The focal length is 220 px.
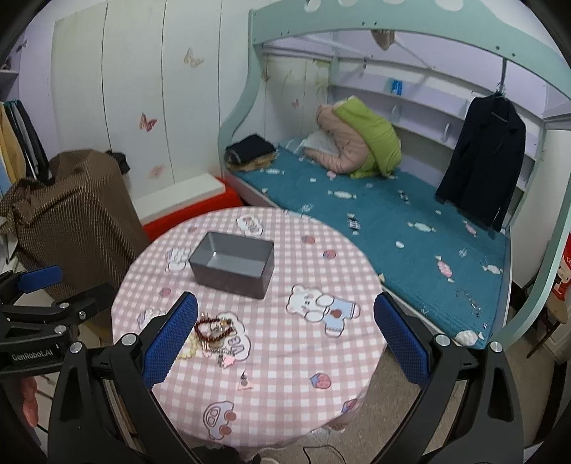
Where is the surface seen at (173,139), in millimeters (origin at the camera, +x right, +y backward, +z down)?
(-751, -1251, -621)

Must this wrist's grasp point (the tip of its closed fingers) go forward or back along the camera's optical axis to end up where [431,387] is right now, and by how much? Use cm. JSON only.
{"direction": "back", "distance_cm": 8.5}

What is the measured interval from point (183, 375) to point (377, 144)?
5.015 ft

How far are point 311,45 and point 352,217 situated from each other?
1.54 metres

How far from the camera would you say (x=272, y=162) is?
1.59 m

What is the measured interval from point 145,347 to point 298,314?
0.33 m

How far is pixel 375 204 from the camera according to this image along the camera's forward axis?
1.19 meters

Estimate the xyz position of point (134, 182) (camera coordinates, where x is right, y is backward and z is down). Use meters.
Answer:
(-1.016, -1.202, -0.336)

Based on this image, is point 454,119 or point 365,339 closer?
point 365,339

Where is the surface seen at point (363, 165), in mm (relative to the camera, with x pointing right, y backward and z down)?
(531, -1388, -454)

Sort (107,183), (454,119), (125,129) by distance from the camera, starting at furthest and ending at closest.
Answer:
(454,119)
(125,129)
(107,183)

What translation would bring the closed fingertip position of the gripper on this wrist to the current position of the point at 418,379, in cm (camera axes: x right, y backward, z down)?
(5.1, 7.0, 2.1)

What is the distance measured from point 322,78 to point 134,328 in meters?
2.22

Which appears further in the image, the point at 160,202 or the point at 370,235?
the point at 160,202

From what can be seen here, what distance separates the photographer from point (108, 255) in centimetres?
60.8

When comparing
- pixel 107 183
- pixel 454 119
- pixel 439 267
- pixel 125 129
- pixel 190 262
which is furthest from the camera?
pixel 454 119

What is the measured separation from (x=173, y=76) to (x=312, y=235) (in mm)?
1336

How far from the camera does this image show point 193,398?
0.24 metres

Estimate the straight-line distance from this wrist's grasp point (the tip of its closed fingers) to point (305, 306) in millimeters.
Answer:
274

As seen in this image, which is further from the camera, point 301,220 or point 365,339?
point 301,220

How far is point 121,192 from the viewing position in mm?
831

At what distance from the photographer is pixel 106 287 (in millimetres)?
107

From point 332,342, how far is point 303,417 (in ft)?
0.45

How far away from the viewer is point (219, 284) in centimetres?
38.9

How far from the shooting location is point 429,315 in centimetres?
63.5

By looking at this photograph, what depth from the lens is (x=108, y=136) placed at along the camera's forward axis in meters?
0.93

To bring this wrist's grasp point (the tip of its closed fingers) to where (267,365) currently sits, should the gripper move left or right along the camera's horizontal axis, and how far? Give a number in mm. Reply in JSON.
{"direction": "left", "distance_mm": 29}
